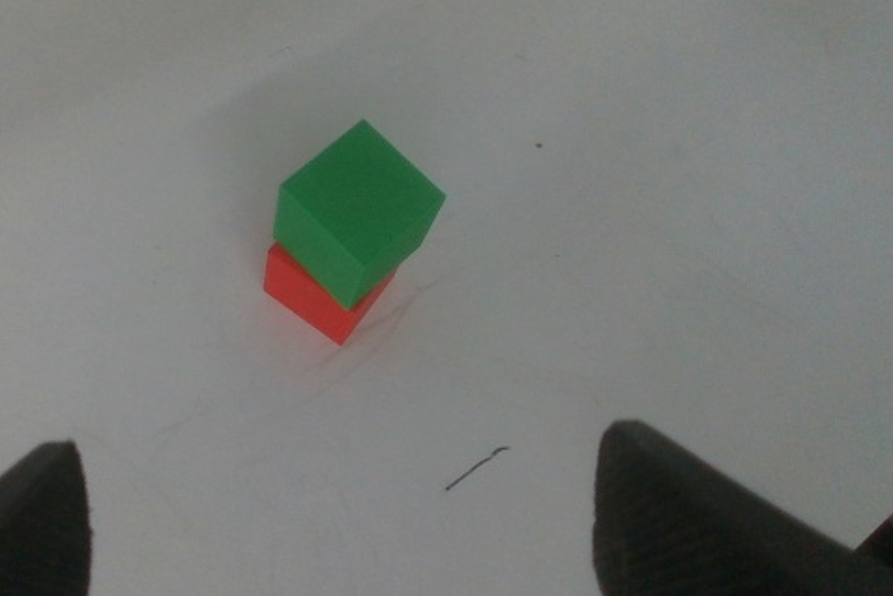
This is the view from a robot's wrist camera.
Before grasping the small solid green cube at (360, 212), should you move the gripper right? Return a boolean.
true
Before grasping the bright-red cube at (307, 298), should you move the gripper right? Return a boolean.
false
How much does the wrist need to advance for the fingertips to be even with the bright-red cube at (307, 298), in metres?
0.277 m
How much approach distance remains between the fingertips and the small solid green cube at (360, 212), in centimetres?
22.9 cm
